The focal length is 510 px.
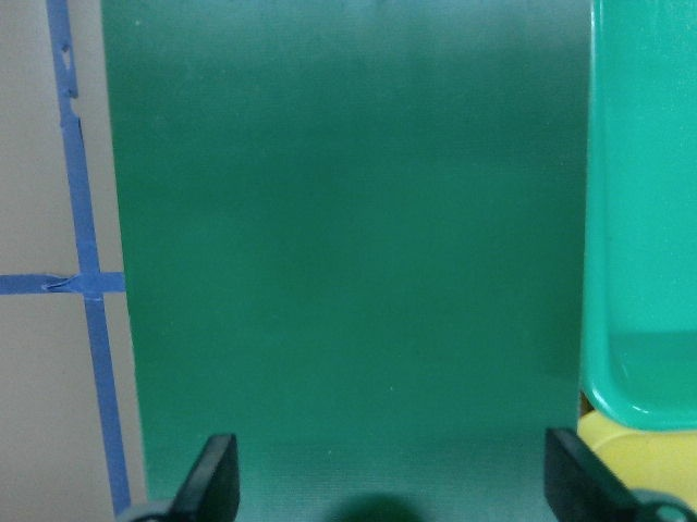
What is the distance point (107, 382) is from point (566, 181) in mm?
229

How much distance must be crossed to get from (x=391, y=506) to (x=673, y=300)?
0.493 feet

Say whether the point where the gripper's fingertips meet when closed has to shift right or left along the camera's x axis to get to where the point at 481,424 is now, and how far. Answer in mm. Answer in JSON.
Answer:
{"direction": "right", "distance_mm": 31}

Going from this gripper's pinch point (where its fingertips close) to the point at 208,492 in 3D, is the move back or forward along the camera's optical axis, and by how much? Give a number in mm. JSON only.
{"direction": "back", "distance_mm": 43}

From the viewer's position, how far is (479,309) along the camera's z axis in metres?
0.161

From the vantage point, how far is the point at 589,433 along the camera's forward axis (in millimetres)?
207

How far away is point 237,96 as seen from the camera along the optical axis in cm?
15.7

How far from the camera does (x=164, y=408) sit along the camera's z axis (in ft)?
0.567

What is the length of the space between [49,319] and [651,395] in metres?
0.277

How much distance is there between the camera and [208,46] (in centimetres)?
15.6

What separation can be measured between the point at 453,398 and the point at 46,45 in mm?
235

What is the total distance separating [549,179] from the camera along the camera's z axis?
0.154 m

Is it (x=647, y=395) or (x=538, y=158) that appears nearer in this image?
(x=538, y=158)

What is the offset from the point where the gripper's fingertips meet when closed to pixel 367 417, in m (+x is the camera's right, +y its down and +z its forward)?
(-0.006, -0.006, 0.008)

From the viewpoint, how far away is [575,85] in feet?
0.492

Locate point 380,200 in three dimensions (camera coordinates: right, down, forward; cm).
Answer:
(0.9, -1.9, 15.9)

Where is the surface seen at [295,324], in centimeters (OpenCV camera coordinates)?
(-1.8, 2.1, 16.5)

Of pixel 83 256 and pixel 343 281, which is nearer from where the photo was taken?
pixel 343 281

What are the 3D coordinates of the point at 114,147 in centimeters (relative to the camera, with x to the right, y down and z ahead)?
(-7.6, -3.7, 16.2)

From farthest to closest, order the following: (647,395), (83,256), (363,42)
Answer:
1. (83,256)
2. (647,395)
3. (363,42)

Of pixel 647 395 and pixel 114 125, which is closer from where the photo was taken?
pixel 114 125

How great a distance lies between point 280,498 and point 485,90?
15.0cm

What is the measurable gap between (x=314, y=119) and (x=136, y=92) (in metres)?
0.057

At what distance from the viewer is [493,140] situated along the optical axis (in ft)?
0.505

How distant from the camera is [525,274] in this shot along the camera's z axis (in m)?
0.159

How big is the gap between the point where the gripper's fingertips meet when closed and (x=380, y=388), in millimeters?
17

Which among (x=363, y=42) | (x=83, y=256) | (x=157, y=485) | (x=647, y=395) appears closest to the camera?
(x=363, y=42)
